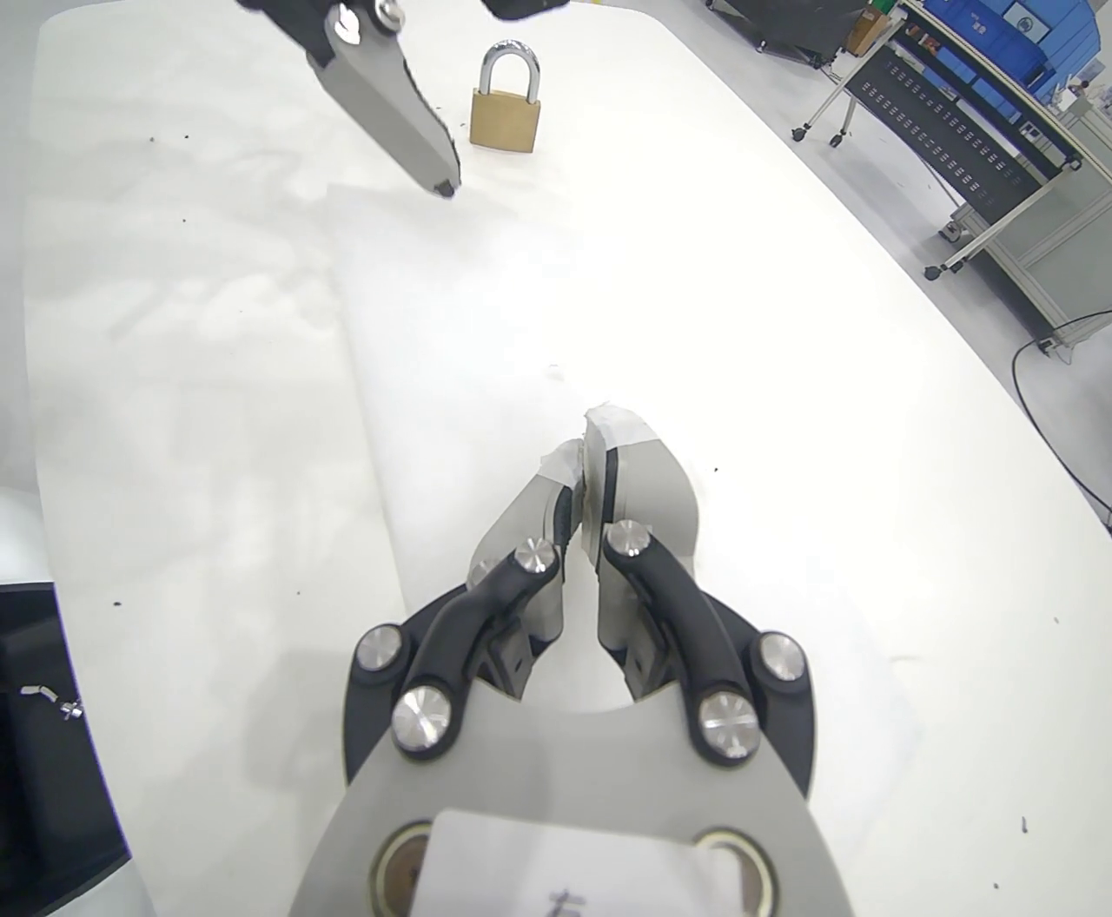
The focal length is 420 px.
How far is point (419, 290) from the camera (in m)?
0.215
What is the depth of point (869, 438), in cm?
26.0
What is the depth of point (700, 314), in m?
0.266
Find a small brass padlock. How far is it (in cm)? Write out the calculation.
Pixel: (504, 119)
Opposite edges: (474, 91), (537, 98)
Size in pixels = √((537 − 474)² + (98 − 91)²) = 63 px
True size ≈ 4.1 cm
Distance from the camera = focal length × true size / size in pixels = 420 × 4.1 / 63 = 27.3 cm
